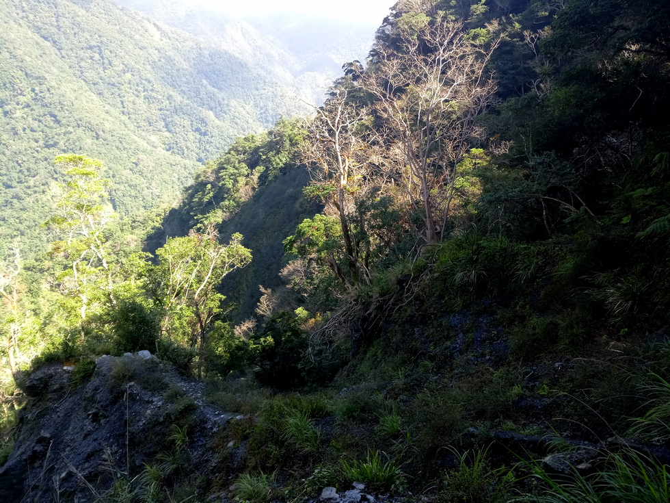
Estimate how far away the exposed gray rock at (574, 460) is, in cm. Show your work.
Edge pixels: (545, 465), (599, 453)
Actual size ≈ 37.6 cm
Apparent size = √((599 − 545)² + (465 − 453)²) = 55 px
Focal length ≈ 380 px
Distance from the camera = focal length × actual size ÷ apparent size = 380 × 37.6 ÷ 55 = 259.8 cm
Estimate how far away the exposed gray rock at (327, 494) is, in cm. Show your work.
Edge pixels: (319, 496), (339, 496)
Actual size ≈ 16.7 cm
Apparent size = 339 − 319 = 20 px
Distance from the camera = focal length × actual size ÷ apparent size = 380 × 16.7 ÷ 20 = 317.3 cm
